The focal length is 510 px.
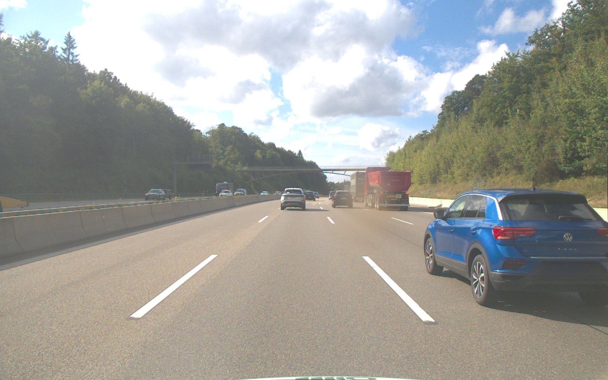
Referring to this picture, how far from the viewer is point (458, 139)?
68676 millimetres

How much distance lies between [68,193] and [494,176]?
173ft

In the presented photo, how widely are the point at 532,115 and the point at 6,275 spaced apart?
4659cm

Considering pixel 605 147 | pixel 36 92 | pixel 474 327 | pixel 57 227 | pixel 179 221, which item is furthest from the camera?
pixel 36 92

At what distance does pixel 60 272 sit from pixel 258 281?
12.0 ft

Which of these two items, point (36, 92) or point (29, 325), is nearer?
point (29, 325)

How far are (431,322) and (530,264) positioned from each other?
1280mm

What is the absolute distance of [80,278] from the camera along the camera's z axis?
8655 millimetres

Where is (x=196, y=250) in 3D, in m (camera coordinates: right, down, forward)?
(-2.81, 1.52, 12.80)

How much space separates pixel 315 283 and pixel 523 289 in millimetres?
3600

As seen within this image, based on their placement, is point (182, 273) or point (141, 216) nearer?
point (182, 273)

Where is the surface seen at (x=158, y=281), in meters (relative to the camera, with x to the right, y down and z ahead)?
(-2.50, 1.51, 8.52)

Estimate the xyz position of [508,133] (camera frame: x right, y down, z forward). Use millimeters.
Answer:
(19932, -5076, 50995)

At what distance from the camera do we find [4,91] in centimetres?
5887

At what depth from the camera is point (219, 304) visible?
691cm

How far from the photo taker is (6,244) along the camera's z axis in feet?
36.4

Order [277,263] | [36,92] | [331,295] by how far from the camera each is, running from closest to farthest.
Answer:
[331,295]
[277,263]
[36,92]

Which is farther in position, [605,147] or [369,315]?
[605,147]

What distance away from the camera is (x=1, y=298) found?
7.08 meters

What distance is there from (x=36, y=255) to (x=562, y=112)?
33.2m

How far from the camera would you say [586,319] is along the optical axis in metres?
6.04

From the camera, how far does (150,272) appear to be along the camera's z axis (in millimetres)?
9364

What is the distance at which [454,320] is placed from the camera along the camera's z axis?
20.0 feet
